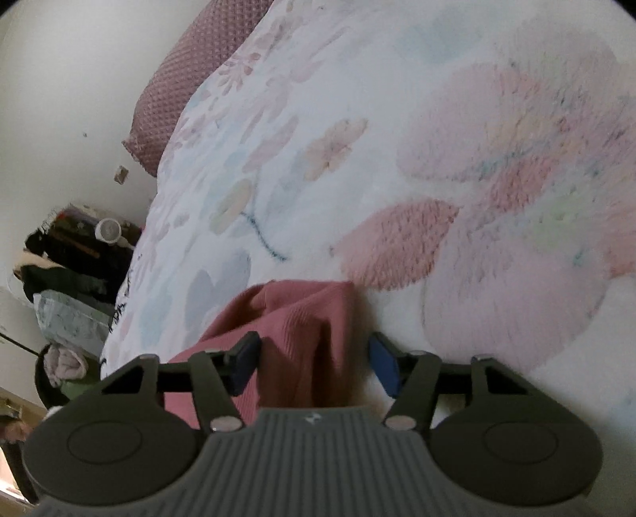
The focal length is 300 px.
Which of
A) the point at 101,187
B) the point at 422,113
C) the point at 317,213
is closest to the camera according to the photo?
the point at 422,113

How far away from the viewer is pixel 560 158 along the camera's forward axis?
96mm

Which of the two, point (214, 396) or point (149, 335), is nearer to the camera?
point (214, 396)

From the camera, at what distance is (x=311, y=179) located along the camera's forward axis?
0.250 meters

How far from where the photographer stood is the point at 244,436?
0.177 ft

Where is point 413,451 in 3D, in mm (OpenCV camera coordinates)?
(19, 35, 48)

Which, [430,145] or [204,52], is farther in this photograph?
[204,52]

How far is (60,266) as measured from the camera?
169.2 centimetres

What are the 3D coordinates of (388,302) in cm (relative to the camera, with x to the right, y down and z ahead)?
(3.6, 1.6, 14.5)

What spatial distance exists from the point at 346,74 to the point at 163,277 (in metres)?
0.485

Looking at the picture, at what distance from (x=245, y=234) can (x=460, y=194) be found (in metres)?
0.224

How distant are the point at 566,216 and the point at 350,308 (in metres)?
0.108

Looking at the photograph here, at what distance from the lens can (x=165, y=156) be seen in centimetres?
151.7

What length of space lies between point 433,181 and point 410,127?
0.058 metres

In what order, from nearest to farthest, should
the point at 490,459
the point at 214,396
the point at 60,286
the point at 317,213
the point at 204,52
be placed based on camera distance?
1. the point at 490,459
2. the point at 214,396
3. the point at 317,213
4. the point at 204,52
5. the point at 60,286

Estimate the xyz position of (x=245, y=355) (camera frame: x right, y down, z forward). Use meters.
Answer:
(-0.027, 0.033, 0.108)

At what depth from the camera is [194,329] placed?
319 millimetres

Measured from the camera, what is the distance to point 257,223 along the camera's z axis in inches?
11.51

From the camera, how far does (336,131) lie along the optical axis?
10.08 inches

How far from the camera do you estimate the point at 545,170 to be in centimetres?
10.2

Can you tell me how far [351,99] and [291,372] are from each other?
25.8 cm

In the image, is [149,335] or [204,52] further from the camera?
[204,52]

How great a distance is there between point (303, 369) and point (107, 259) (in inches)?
102.24
